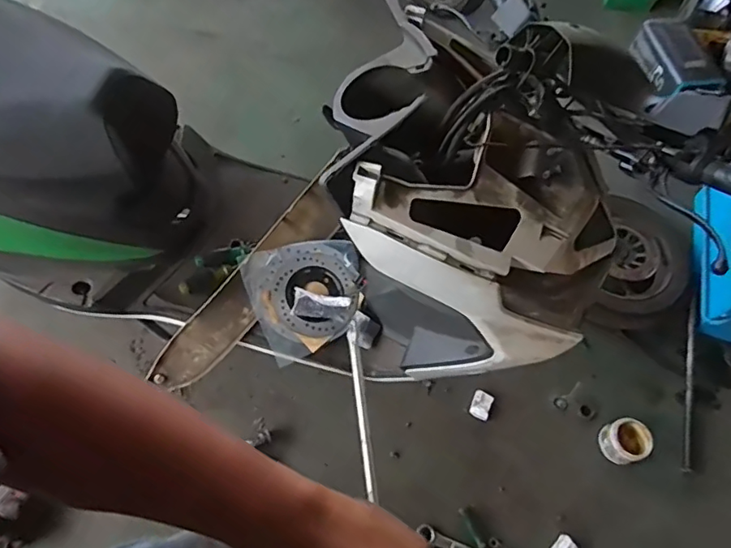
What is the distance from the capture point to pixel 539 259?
2.335 feet

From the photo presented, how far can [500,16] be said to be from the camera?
888 millimetres

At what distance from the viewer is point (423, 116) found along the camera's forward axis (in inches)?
30.65

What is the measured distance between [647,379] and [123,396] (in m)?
1.555

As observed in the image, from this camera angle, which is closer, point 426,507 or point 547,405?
point 426,507

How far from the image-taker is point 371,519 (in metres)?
0.341

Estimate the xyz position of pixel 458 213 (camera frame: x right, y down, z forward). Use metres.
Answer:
(0.118, -0.076, 0.677)

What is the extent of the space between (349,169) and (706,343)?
146.4 centimetres

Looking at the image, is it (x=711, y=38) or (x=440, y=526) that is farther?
(x=711, y=38)

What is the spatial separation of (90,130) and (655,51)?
1819 mm

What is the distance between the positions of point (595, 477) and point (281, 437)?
32.14 inches

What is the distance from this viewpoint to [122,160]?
0.857 meters

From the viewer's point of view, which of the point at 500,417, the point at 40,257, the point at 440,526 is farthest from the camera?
the point at 500,417

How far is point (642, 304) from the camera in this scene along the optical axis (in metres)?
1.559

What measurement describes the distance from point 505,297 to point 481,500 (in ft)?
2.776

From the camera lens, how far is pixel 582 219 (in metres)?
0.750

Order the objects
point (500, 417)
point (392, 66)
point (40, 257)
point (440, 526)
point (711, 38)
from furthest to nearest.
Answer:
1. point (711, 38)
2. point (500, 417)
3. point (440, 526)
4. point (40, 257)
5. point (392, 66)

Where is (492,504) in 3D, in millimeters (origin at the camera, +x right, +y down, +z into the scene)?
(319, 581, 1351)

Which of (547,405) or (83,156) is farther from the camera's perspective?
(547,405)

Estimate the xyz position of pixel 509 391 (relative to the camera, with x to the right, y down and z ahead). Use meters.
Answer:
(0.394, 0.320, 1.464)

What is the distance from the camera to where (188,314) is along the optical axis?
1052 mm

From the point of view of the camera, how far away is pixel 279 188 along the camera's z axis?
1.228m

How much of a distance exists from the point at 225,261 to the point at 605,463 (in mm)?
1113
